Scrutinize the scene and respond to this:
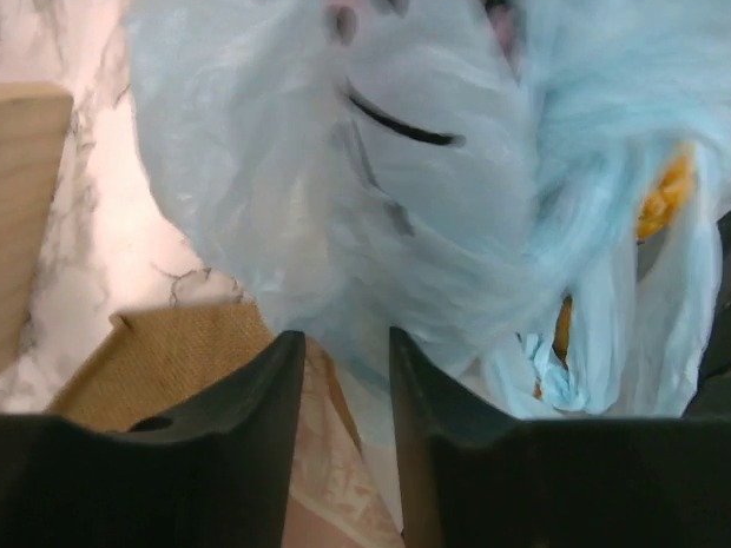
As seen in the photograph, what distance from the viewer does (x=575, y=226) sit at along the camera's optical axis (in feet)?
0.466

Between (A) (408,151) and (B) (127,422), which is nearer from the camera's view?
(A) (408,151)

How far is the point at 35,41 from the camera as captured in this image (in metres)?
0.233

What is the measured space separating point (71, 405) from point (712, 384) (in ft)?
1.220

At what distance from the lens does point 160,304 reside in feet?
0.962

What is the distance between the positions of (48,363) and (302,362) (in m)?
0.270

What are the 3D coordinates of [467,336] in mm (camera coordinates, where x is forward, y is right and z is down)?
(151, 33, 21)

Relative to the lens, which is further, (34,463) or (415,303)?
(415,303)

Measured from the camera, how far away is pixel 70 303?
297 mm

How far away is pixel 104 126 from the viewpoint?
24.8cm

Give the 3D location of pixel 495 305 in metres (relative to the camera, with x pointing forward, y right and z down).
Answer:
(0.146, 0.041, 0.010)

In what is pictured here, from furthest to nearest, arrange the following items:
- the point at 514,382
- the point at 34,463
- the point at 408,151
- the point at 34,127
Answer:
1. the point at 34,127
2. the point at 514,382
3. the point at 408,151
4. the point at 34,463

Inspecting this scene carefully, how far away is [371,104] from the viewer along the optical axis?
0.128 meters

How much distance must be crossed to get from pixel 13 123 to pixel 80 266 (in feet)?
0.329

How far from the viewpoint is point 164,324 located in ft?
0.918

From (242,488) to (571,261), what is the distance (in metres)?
0.116

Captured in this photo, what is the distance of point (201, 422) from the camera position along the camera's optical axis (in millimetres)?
74

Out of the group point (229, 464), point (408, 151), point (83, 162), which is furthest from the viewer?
point (83, 162)

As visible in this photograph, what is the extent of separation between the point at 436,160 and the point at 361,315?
0.055 metres

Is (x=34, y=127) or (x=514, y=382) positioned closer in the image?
(x=514, y=382)

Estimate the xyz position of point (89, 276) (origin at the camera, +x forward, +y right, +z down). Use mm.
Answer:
(288, -174, 2)

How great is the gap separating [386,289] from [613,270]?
0.074 meters

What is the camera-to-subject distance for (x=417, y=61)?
0.407 feet
